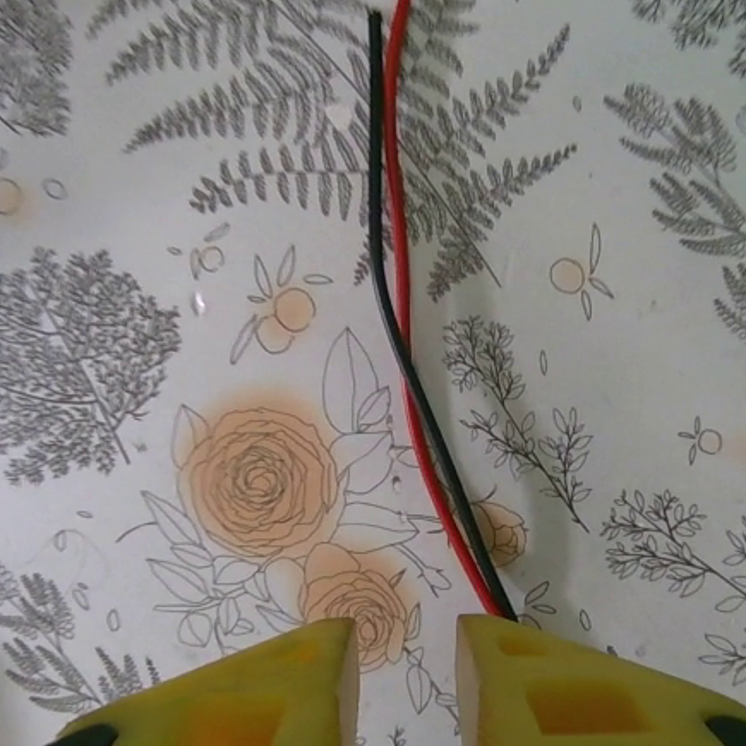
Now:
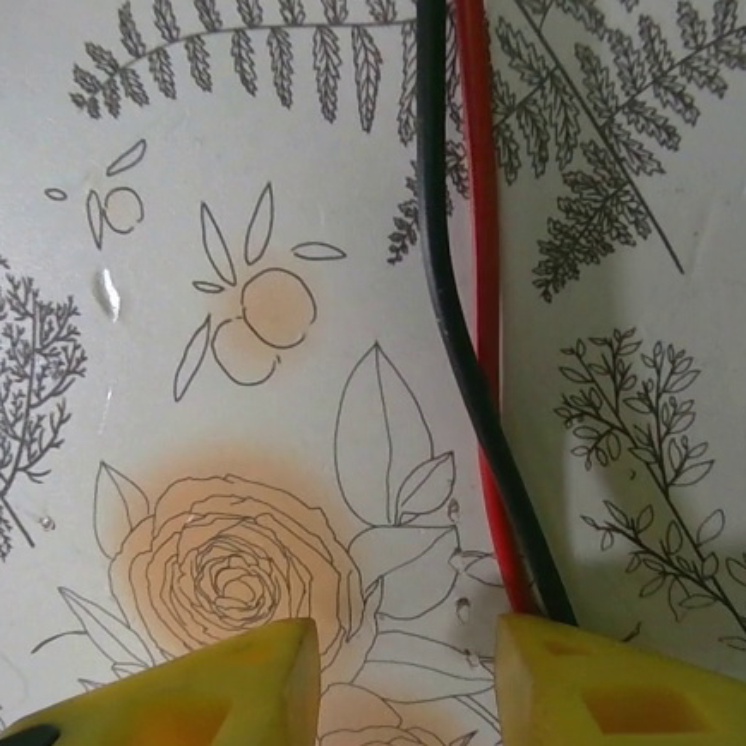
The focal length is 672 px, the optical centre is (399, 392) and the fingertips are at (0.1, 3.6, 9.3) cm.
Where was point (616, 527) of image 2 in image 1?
[478, 426]
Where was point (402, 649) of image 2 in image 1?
[360, 514]
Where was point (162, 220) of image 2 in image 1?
[233, 264]
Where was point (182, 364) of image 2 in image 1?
[237, 342]
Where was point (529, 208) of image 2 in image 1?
[424, 256]
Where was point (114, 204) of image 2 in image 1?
[207, 256]
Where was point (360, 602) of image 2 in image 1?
[336, 485]
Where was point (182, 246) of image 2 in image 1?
[243, 277]
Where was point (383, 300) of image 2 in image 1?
[351, 304]
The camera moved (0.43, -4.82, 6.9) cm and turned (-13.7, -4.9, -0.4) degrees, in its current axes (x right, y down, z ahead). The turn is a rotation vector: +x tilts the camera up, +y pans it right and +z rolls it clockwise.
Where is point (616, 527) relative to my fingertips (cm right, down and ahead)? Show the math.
Same point in image 1: (478, 426)
Lens distortion: small
Without the rotation = (478, 426) rotated by (13.7, 4.9, 0.4) degrees = (539, 264)
Disparity in y = 264 − 527 = -263 px
Pixels from centre = 264 − 392 = -128 px
Depth = (focal length × move down − pixels from centre × move ahead) ÷ disparity = (672 × (-4.82) − (-128) × 6.9) ÷ (-263) = (-3239.04 − (-883.2)) ÷ (-263) = -2355.84 ÷ (-263) = 9.0 cm
Right of the camera = (x − centre x) × depth ÷ focal length = (616 − 399) × 9.0 ÷ 672 = 2.9 cm
Down from the camera = (y − centre y) × depth ÷ focal length = (527 − 392) × 9.0 ÷ 672 = 1.8 cm
Offset = (right, down, depth) − fingertips = (2.9, 1.8, 9.0) − (0.1, 3.6, 9.3) = (2.8, -1.8, -0.3) cm
Between the fingers? maybe
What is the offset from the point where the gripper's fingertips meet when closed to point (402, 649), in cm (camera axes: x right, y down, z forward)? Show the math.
Same point in image 1: (360, 514)
Lens distortion: small
Without the rotation = (360, 514) rotated by (13.7, 4.9, 0.4) degrees = (418, 352)
Disparity in y = 352 − 649 = -297 px
Pixels from centre = 352 − 392 = -40 px
Depth = (focal length × move down − pixels from centre × move ahead) ÷ disparity = (672 × (-4.82) − (-40) × 6.9) ÷ (-297) = (-3239.04 − (-276)) ÷ (-297) = -2963.04 ÷ (-297) = 10.0 cm
Right of the camera = (x − centre x) × depth ÷ focal length = (402 − 399) × 10.0 ÷ 672 = 0.0 cm
Down from the camera = (y − centre y) × depth ÷ focal length = (649 − 392) × 10.0 ÷ 672 = 3.8 cm
Offset = (right, down, depth) − fingertips = (0.0, 3.8, 10.0) − (0.1, 3.6, 9.3) = (-0.1, 0.2, 0.7) cm
Between the fingers? yes
